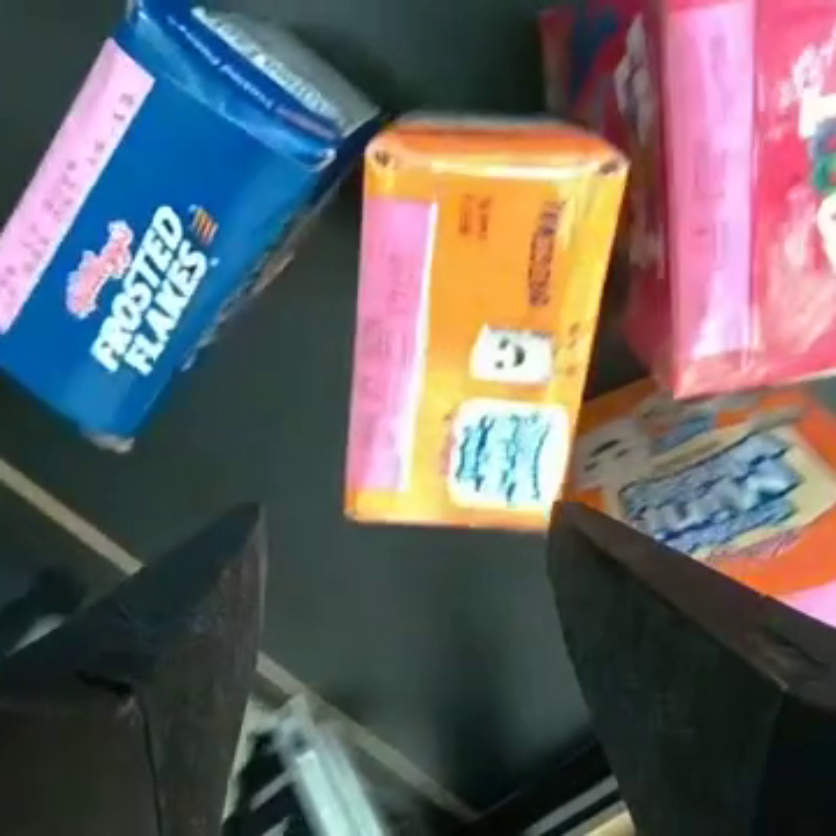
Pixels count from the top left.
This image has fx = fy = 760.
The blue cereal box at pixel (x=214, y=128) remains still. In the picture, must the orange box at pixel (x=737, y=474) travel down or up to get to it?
up
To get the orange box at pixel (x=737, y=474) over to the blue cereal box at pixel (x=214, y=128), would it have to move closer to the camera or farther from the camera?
closer
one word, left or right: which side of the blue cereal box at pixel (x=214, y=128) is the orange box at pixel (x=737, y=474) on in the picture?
right
